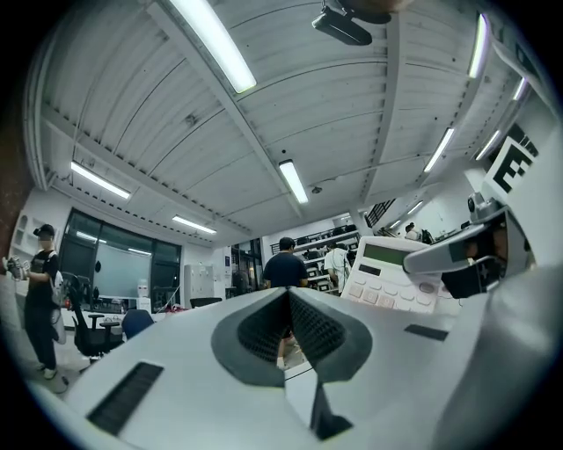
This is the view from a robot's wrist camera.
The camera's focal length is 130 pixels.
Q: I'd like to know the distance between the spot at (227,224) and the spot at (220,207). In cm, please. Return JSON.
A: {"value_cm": 63.8}
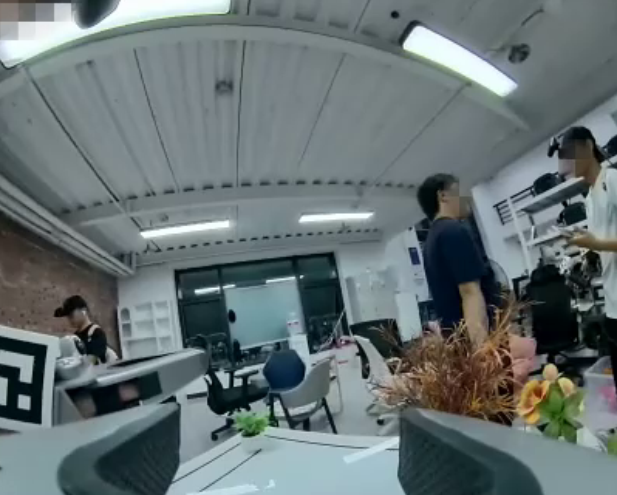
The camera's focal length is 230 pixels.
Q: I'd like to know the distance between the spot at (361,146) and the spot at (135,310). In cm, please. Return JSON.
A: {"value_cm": 426.5}
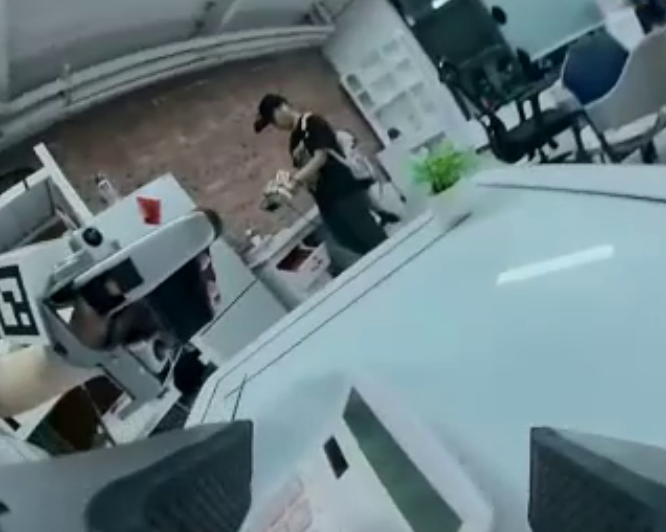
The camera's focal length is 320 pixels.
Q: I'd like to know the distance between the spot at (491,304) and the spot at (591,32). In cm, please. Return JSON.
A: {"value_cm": 437.9}
